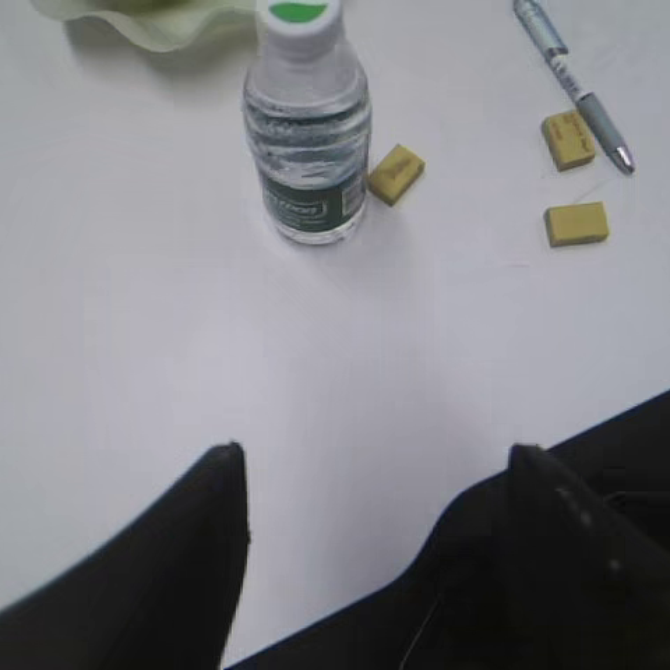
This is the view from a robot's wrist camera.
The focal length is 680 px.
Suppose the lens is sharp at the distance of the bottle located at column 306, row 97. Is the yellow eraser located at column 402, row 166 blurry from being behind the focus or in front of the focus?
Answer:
behind the focus
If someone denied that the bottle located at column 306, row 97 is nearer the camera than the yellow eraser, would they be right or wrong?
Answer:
wrong
